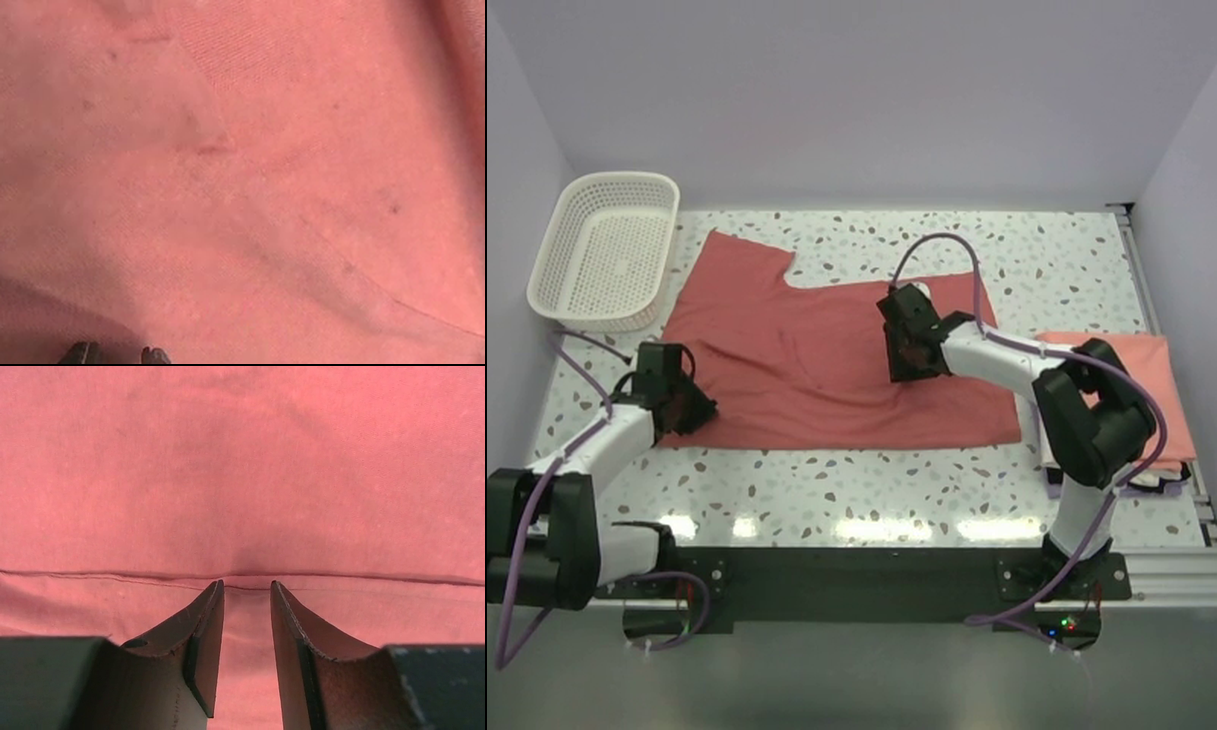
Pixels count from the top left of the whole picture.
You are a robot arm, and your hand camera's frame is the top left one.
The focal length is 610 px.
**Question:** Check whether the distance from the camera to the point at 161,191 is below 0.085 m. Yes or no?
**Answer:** no

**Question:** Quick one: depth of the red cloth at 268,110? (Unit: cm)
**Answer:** Around 15.5 cm.

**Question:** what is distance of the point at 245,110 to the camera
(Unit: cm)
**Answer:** Its depth is about 15.2 cm.

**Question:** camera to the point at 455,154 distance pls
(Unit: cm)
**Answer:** It's roughly 19.3 cm from the lens.

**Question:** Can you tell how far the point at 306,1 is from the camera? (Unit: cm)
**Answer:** About 15.2 cm.

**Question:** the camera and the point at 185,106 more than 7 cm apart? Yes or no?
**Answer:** yes

